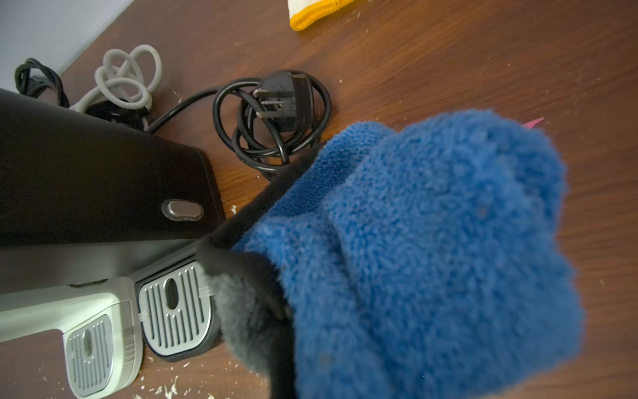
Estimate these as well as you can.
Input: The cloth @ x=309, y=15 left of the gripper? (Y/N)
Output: Y
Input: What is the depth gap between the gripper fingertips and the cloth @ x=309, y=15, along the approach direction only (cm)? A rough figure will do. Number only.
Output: 19
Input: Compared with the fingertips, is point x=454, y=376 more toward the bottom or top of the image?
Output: bottom
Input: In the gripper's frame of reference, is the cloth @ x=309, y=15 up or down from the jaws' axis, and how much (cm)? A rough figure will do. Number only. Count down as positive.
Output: -14
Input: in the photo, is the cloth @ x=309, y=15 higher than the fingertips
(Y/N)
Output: Y
